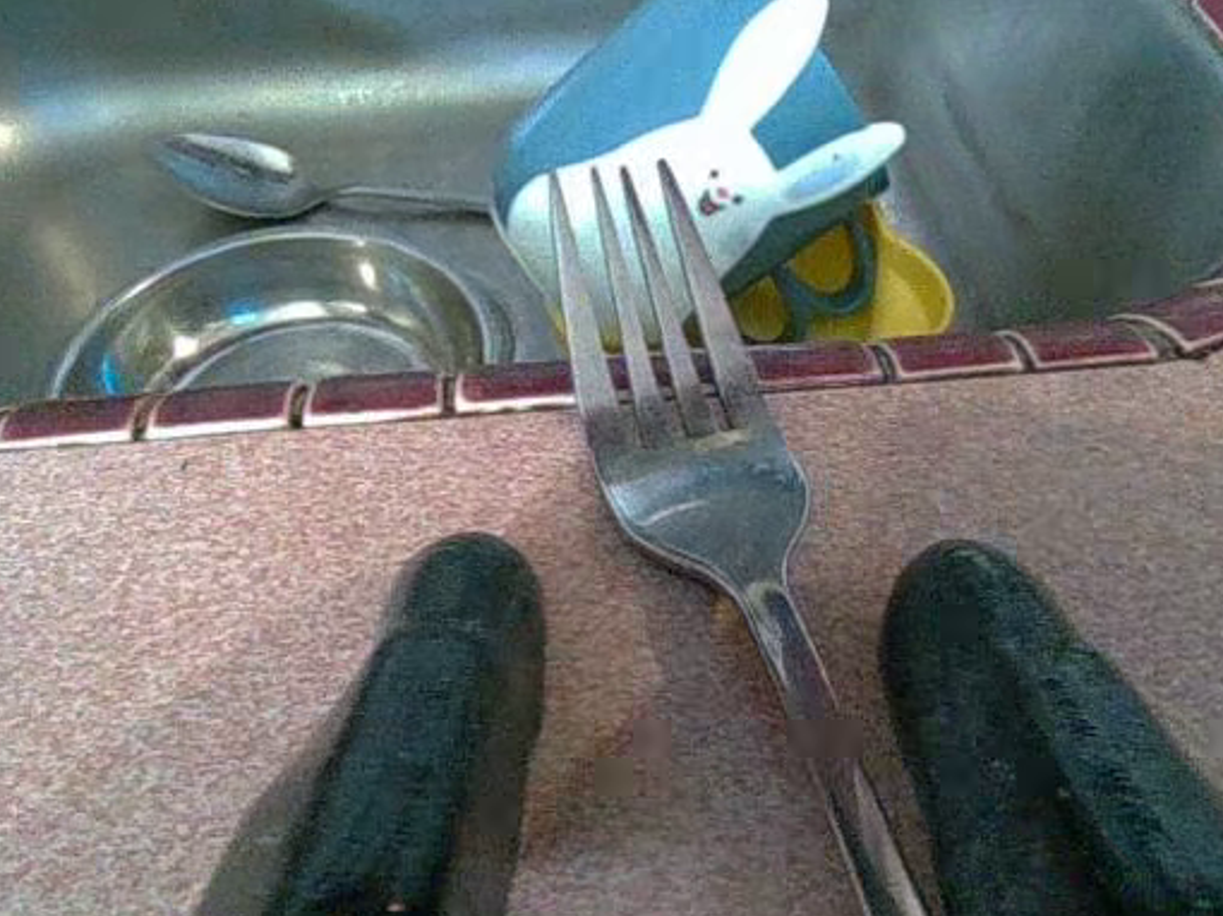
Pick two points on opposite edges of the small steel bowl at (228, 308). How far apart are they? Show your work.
True span ≈ 13.2 cm
Endpoints: (92, 318), (479, 292)
Span in pixels = √((479 - 92)² + (318 - 292)²) = 388 px
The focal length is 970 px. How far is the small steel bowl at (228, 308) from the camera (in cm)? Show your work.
Distance from the camera = focal length × true span / span in pixels = 970 × 13.2 / 388 = 33.0 cm
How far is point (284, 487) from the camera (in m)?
0.123
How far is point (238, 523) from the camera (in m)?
0.120
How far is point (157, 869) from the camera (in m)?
0.096
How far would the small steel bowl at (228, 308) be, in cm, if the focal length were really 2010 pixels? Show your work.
Distance from the camera = focal length × true span / span in pixels = 2010 × 13.2 / 388 = 68.4 cm
